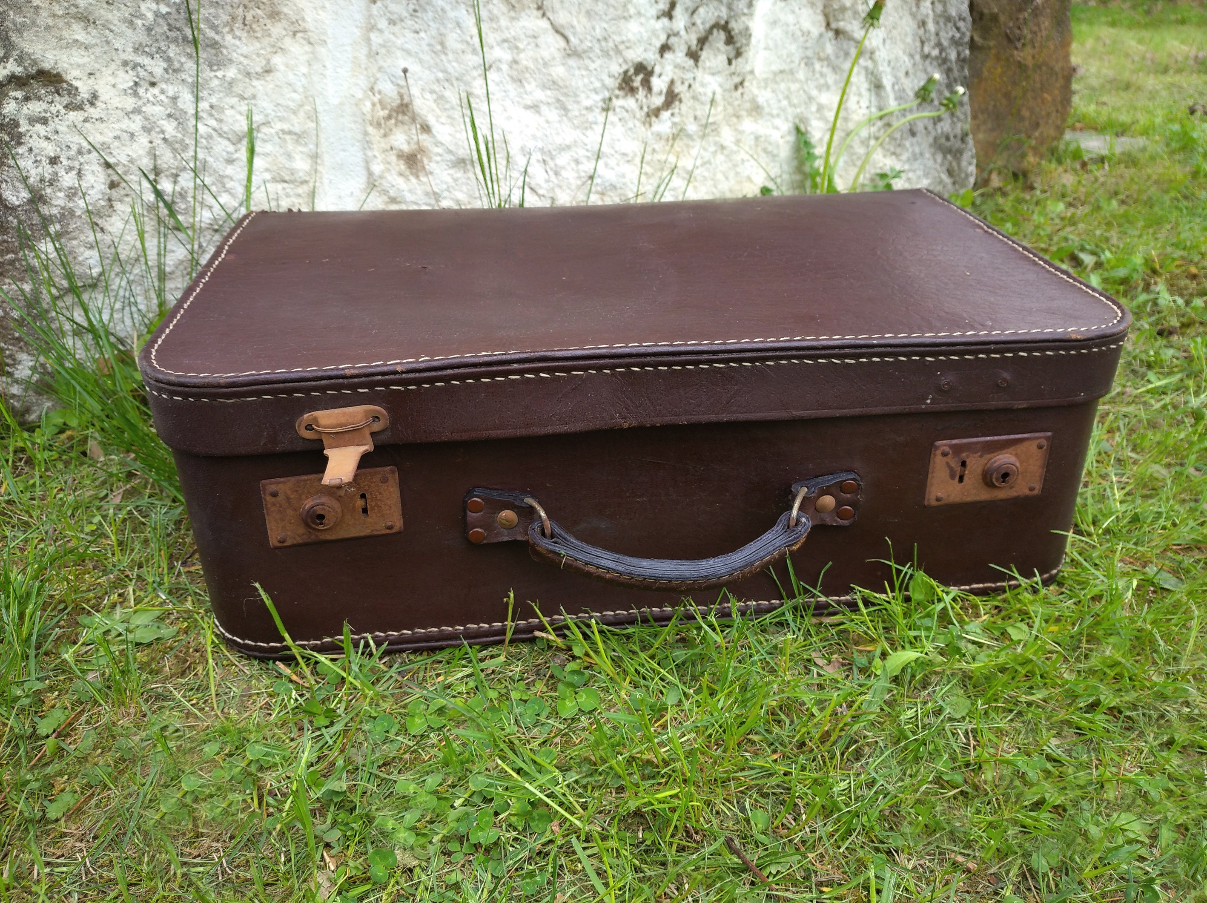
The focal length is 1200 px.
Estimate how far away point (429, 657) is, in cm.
65.3
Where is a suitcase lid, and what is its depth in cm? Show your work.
Pixel: (617, 321)
Edges: (153, 336), (1116, 307)
Size in the image = sqrt((1116 - 153)^2 + (336 - 307)^2) = 963 px
Real size ≈ 50.4 cm
Depth = focal length * real size / size in the image = 1200 * 50.4 / 963 = 62.8 cm
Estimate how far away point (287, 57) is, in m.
0.851
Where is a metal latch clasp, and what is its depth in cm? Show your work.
Pixel: (343, 437)
Edges: (322, 483), (372, 404)
Size in the image = sqrt((372 - 322)^2 + (483 - 404)^2) = 93 px
Real size ≈ 4.5 cm
Depth = focal length * real size / size in the image = 1200 * 4.5 / 93 = 58.1 cm
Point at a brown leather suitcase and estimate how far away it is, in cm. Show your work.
Pixel: (618, 408)
Edges: (162, 437), (1110, 379)
Size in the image = sqrt((1110 - 162)^2 + (437 - 379)^2) = 950 px
Real size ≈ 50.2 cm
Depth = focal length * real size / size in the image = 1200 * 50.2 / 950 = 63.4 cm
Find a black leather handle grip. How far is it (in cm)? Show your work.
Pixel: (660, 572)
Edges: (468, 540), (856, 518)
Size in the image = sqrt((856 - 468)^2 + (540 - 518)^2) = 389 px
Real size ≈ 20.0 cm
Depth = focal length * real size / size in the image = 1200 * 20.0 / 389 = 61.7 cm
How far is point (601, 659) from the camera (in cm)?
63.9
